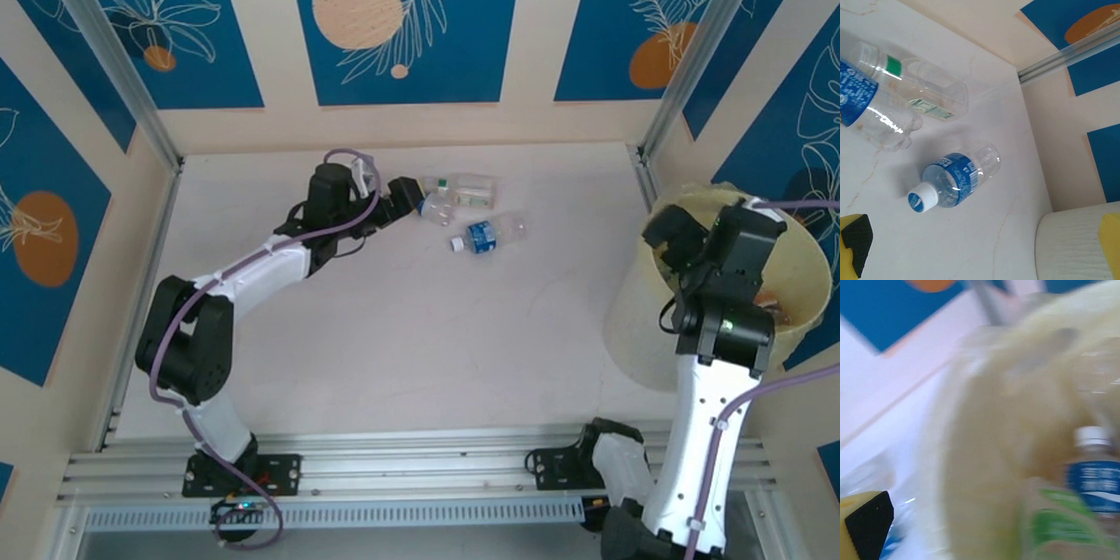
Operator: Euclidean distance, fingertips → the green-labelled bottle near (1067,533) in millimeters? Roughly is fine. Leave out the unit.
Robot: 81
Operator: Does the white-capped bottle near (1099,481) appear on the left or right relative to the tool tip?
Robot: right
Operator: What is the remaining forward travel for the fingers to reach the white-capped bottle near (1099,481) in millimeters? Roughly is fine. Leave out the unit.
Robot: 117
